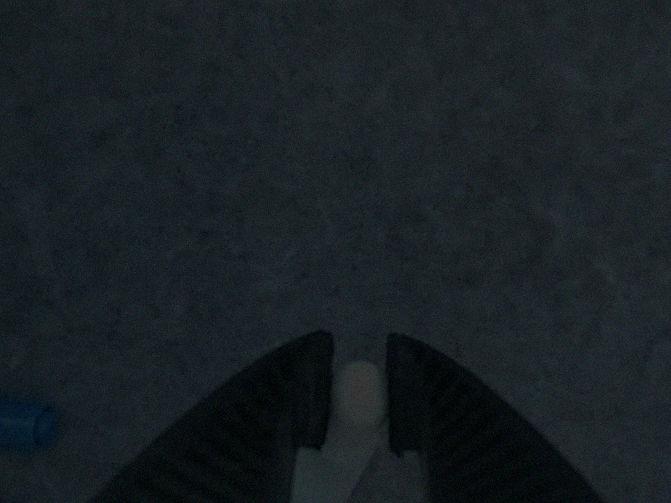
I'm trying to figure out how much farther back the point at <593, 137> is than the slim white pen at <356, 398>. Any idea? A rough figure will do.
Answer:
0.04 metres
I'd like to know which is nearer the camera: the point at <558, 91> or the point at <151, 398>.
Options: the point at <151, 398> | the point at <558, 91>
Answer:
the point at <558, 91>
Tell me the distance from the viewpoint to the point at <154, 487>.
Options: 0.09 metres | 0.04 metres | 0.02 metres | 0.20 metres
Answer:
0.09 metres
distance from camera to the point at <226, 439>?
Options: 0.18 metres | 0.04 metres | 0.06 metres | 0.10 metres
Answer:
0.10 metres
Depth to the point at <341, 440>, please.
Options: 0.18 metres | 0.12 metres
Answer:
0.12 metres
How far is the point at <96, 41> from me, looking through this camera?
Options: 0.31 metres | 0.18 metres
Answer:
0.18 metres
